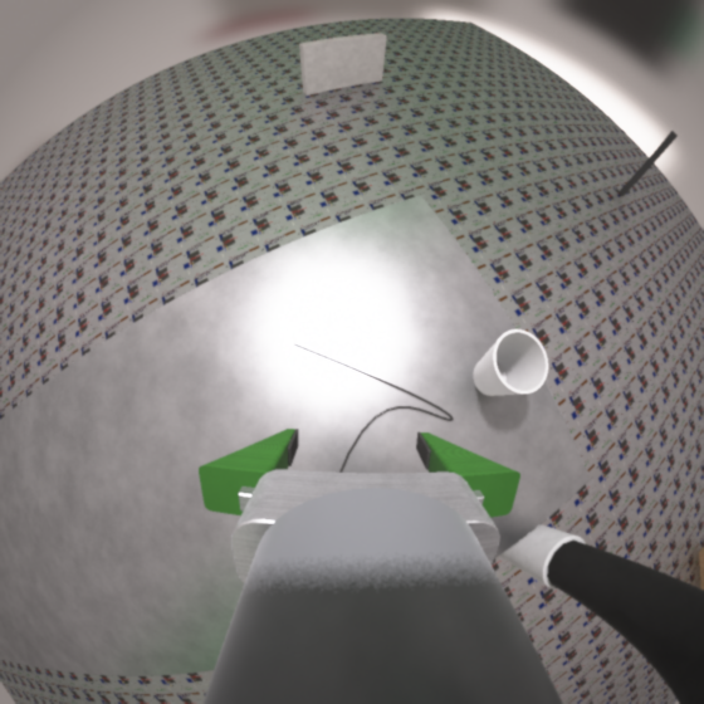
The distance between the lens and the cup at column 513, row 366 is forty centimetres.
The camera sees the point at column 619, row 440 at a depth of one hundred twenty-seven centimetres.
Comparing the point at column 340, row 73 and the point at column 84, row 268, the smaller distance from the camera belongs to the point at column 84, row 268.
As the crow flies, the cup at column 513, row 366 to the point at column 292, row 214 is one hundred forty-nine centimetres.
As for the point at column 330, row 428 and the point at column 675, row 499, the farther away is the point at column 675, row 499.
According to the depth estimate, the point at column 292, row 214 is one hundred fifty-seven centimetres from the camera.
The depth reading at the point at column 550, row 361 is one hundred thirty-eight centimetres.
